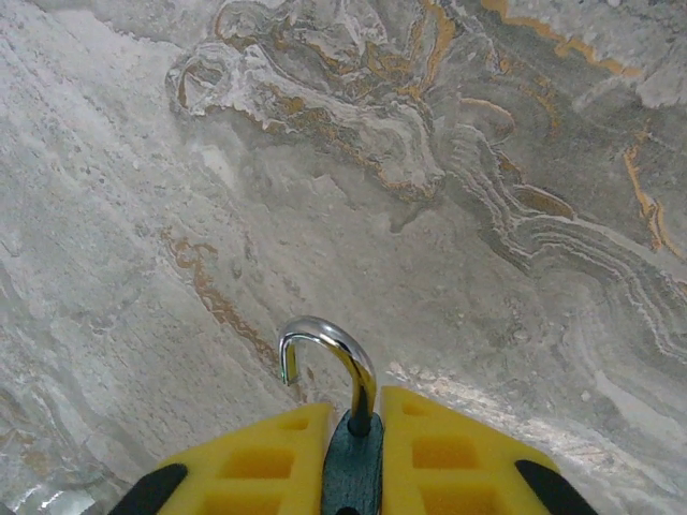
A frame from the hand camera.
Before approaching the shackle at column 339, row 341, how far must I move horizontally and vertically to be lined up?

Left by 0.2 centimeters, then up by 2.4 centimeters

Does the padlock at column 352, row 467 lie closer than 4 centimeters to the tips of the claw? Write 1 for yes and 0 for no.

1

